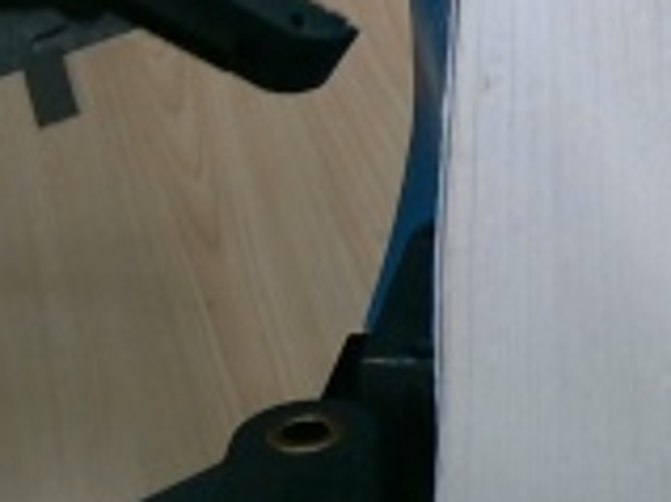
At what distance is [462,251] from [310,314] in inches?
13.07

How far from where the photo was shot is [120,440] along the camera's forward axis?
40.5 centimetres

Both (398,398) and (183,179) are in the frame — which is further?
(183,179)

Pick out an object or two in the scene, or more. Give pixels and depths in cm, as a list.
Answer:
- white page block (652, 141): 7.7 cm

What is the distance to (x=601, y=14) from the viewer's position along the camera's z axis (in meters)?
0.081

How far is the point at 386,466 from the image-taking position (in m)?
0.072

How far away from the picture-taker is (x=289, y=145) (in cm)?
44.8

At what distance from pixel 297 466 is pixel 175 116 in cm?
41.6

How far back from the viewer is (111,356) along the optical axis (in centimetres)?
42.3

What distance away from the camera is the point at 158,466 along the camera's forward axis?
396mm

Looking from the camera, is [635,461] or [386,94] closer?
[635,461]

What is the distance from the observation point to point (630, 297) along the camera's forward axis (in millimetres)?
72

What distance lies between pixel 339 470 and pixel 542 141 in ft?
0.107

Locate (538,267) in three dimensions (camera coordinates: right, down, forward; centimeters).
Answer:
(1.7, 0.1, 7.6)

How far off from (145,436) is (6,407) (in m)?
0.064

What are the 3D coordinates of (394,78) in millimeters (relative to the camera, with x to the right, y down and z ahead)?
(30, -84, 450)

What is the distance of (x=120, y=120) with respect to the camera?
477 mm
